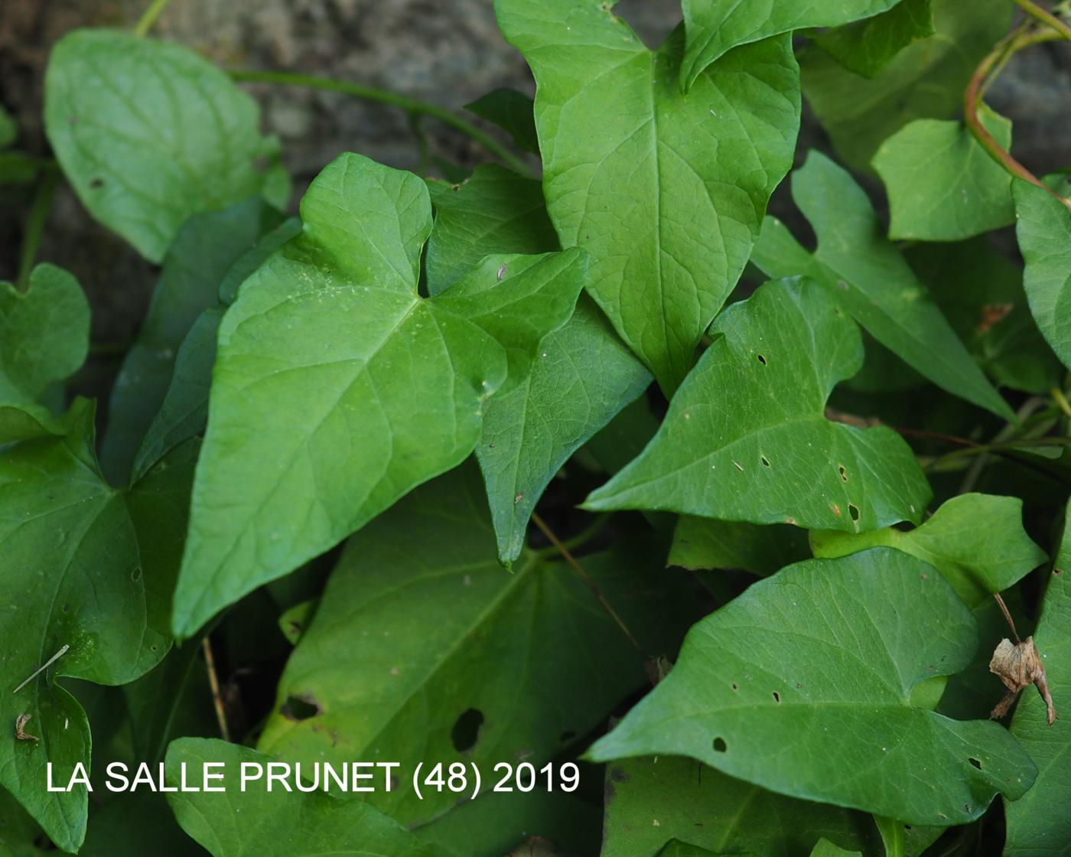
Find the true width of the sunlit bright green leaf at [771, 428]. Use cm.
5.0

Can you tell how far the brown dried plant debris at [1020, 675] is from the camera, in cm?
22.4

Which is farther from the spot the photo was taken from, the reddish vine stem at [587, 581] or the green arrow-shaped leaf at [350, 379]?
reddish vine stem

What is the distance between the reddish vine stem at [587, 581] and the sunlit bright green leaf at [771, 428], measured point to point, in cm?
6.4

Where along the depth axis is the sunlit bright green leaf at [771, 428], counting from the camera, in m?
0.226

